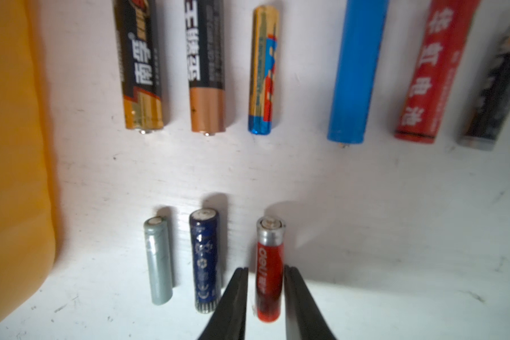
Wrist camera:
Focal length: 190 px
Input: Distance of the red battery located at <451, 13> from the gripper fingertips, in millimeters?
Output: 119 mm
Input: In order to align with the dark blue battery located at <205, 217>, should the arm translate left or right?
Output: left
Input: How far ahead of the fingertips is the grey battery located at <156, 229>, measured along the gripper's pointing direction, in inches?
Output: 0.2 in
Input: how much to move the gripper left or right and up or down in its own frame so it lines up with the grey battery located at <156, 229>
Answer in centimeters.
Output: 5.1 cm to the left, 2.4 cm up
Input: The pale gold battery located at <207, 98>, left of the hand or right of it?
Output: left
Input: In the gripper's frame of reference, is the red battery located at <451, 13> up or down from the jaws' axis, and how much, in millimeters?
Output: 102 mm up
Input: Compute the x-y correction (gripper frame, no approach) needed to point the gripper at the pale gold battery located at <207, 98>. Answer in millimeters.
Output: 21 mm to the left, 78 mm up
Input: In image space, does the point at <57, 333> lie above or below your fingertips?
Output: below
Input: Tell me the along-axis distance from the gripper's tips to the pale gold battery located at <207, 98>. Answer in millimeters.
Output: 12 mm
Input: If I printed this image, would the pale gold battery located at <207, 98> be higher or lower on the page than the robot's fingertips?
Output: higher
